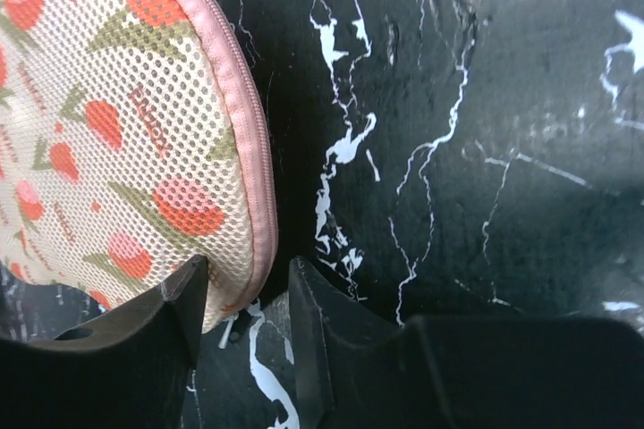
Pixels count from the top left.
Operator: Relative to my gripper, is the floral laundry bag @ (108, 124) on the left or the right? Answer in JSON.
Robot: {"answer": "left"}
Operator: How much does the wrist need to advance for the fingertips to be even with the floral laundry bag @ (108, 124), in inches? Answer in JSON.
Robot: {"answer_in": 1.5}
